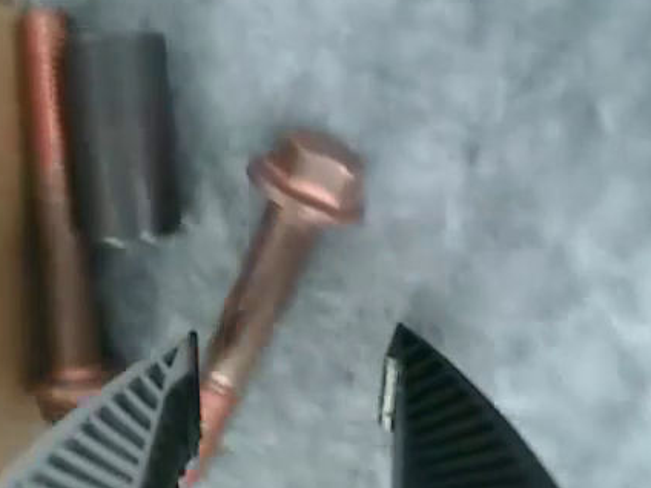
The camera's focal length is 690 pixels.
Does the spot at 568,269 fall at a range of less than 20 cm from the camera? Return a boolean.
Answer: true
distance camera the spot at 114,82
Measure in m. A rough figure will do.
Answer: 0.12 m or so.
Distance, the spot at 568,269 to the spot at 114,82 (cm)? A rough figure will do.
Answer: 9 cm
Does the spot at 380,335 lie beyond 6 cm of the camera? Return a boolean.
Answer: true
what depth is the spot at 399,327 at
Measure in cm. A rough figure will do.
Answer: The camera is 13 cm from the spot at 399,327.
